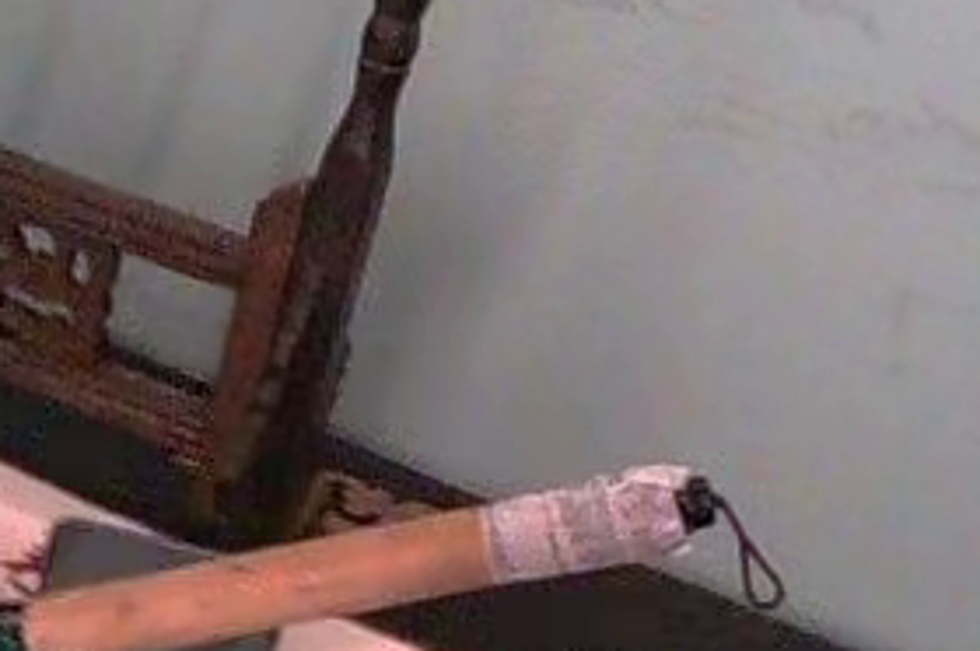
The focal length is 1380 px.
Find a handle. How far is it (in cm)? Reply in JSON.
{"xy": [628, 516], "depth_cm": 21.4}
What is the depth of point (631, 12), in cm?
38.9
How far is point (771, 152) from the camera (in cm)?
39.2
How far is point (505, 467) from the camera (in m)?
0.458
